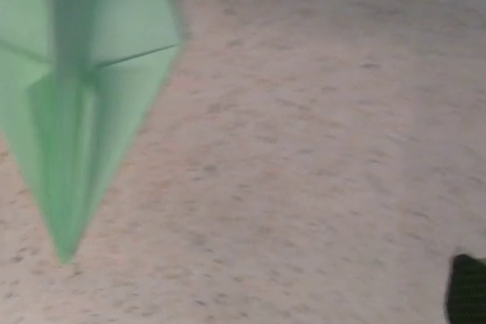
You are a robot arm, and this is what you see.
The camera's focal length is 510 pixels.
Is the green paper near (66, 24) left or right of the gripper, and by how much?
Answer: Around 8.0 cm to the left.
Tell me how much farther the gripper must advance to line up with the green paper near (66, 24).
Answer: Estimated 19.7 cm.
